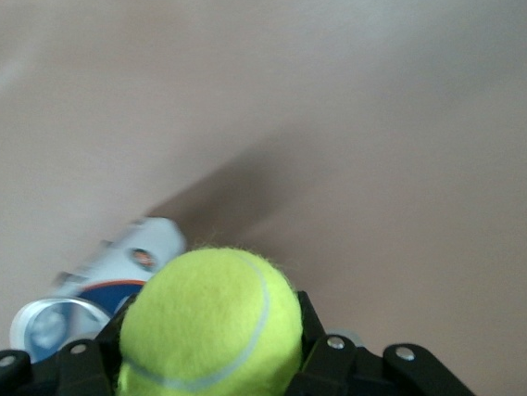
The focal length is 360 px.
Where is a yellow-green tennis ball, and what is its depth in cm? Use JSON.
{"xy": [212, 328], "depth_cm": 11.3}
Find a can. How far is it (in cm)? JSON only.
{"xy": [86, 296], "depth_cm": 26.7}
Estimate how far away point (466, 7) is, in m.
0.35
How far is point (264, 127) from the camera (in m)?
0.40
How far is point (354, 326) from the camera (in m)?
0.45
